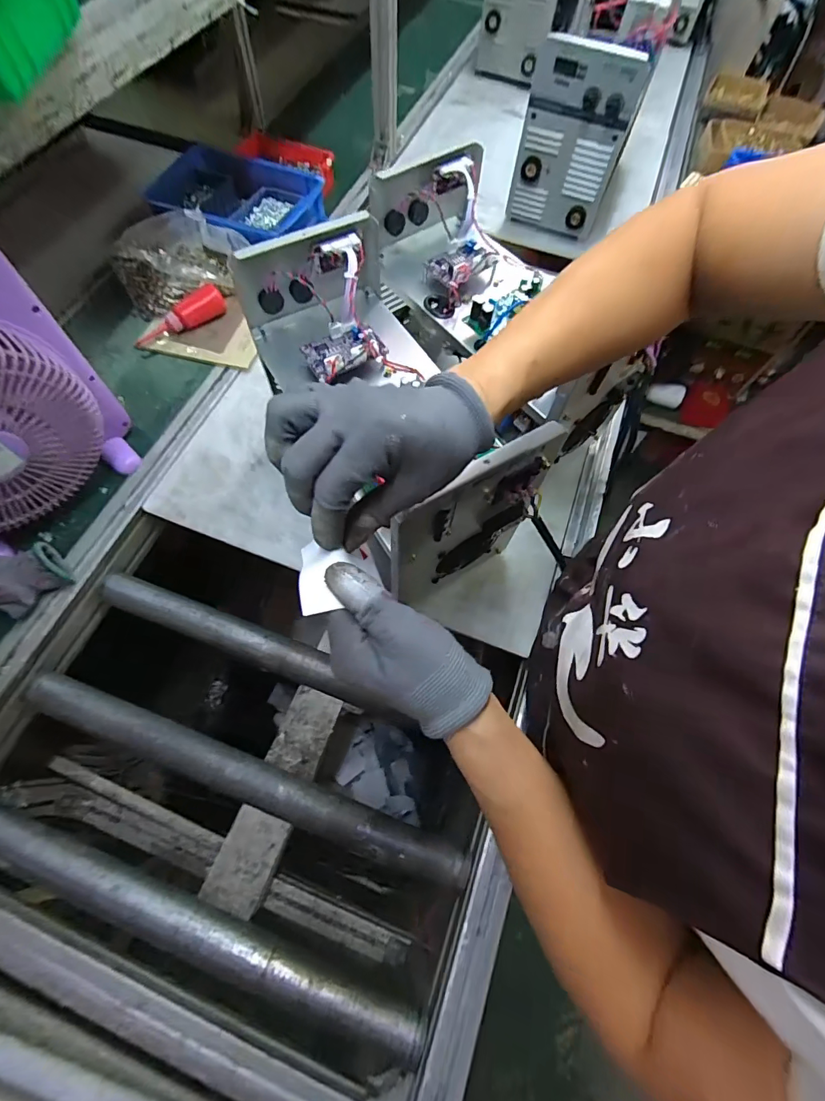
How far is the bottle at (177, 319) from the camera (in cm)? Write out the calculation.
Edges: (136, 344), (223, 295)
Real span ~ 17.7 cm
Apparent span = sqrt((223 - 136)**2 + (344 - 295)**2) = 100 px
Focal length ~ 440 px
Distance = focal length * real span / apparent span = 440 * 17.7 / 100 = 77.9 cm
